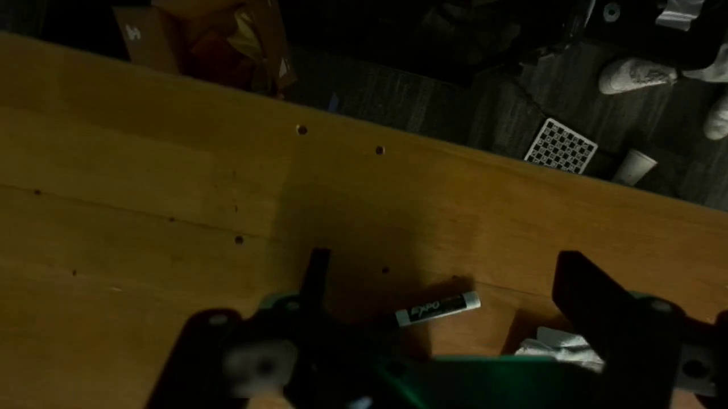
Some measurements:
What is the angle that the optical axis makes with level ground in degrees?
79 degrees

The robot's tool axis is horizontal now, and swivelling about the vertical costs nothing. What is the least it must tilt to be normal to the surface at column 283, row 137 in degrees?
90 degrees

